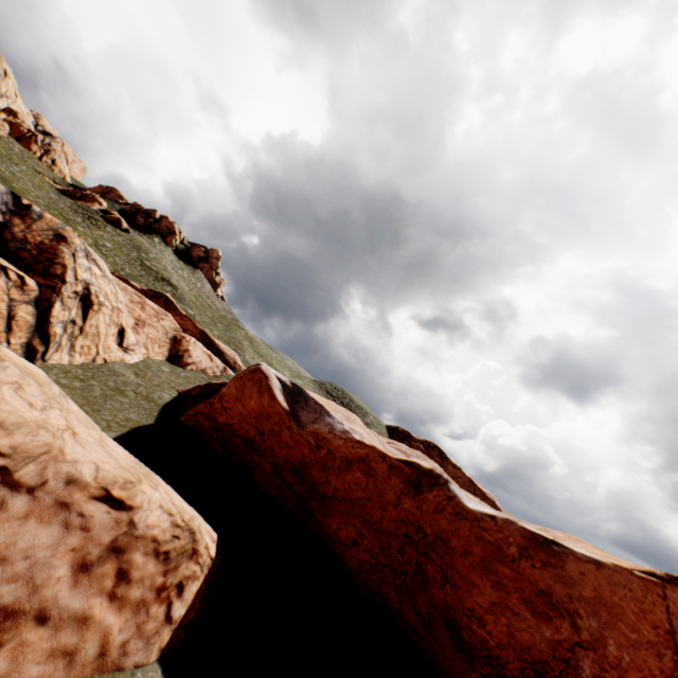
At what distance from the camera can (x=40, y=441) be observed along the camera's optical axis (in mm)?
8297

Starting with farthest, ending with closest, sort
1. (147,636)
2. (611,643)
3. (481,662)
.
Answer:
(481,662) → (611,643) → (147,636)

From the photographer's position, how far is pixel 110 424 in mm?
15391

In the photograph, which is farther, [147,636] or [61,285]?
[61,285]

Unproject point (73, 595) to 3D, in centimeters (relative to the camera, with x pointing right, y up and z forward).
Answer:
(-584, -566, 746)

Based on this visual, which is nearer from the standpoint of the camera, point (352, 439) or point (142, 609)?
point (142, 609)

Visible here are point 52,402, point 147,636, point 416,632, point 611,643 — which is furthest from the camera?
point 416,632

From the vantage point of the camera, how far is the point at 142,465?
38.7 ft

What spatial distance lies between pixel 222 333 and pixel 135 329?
2423cm

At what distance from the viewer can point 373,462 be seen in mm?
15328

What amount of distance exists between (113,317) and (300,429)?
14.0 meters

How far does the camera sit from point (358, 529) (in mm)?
15758

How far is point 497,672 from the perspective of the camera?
1219 cm

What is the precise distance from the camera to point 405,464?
14789 mm

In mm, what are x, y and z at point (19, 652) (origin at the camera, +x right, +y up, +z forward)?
(-6150, -6028, 6527)

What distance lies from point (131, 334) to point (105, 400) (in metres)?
9.20

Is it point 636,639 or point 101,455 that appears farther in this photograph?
point 636,639

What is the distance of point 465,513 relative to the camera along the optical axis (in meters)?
13.3

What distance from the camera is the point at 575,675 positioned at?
36.4 feet

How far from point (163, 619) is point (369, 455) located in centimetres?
908

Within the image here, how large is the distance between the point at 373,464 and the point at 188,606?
8500 mm

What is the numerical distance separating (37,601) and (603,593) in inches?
631

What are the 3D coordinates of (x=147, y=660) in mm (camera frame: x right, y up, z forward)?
(-4504, -7573, 7984)
